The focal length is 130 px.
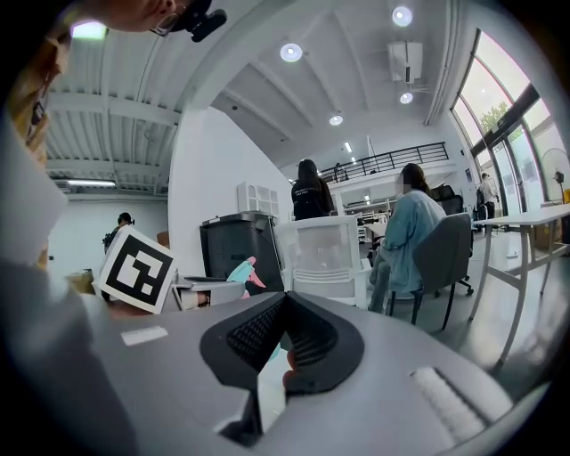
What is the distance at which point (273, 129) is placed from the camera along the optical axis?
5.349 metres

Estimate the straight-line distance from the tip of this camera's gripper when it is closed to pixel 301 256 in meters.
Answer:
0.661

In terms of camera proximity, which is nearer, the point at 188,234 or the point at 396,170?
the point at 188,234

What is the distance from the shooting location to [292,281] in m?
0.798

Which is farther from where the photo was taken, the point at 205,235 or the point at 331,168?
the point at 331,168

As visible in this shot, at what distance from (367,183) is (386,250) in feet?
16.012

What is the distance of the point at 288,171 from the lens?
293.70 inches

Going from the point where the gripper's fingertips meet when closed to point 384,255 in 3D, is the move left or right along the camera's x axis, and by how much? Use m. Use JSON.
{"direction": "right", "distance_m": 0.716}

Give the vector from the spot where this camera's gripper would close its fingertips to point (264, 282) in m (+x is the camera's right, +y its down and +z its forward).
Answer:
(-0.171, 0.376, 0.849)

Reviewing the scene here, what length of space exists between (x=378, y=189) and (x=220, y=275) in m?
6.044

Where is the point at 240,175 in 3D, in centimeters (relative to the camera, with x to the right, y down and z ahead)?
(-96.8, -103.1, 260.1)

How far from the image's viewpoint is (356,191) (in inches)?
204.19

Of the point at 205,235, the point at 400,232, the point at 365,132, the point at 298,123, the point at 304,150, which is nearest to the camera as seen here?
the point at 400,232

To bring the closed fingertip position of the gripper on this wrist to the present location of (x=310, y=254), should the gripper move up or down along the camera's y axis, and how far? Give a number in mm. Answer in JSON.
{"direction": "down", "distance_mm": 104}

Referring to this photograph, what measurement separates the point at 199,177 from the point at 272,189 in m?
2.356

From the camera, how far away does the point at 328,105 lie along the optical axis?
4.238 metres

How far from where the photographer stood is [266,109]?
4332 mm

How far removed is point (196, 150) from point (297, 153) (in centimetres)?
611.9

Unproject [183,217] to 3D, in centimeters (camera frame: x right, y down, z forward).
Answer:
(-85.8, -6.6, 94.9)

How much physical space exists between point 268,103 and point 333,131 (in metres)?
2.985

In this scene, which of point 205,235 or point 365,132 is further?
point 365,132

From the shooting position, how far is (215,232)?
3.371 feet

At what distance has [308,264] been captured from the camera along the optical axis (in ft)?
2.445

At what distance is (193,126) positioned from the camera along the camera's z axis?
101.8cm

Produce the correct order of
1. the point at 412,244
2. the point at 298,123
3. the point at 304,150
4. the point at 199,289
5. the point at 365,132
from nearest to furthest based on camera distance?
1. the point at 199,289
2. the point at 412,244
3. the point at 365,132
4. the point at 298,123
5. the point at 304,150

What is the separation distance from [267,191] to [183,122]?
2.077 metres

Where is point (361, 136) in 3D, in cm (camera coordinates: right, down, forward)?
(310.2, -376.9, 465.8)
